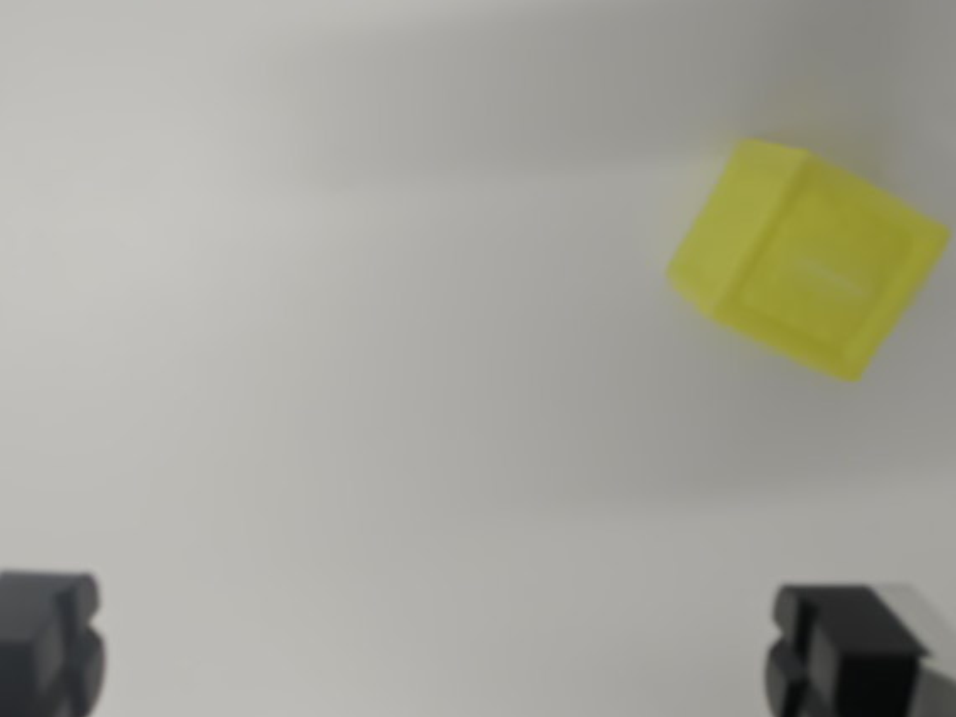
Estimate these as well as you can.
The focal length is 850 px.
Query: Does the width of the yellow cube exceed 4 centimeters?
Result: yes
Query: I'd like the distance from the camera to the yellow cube. In centimeters, please. Number only.
Result: 25.4
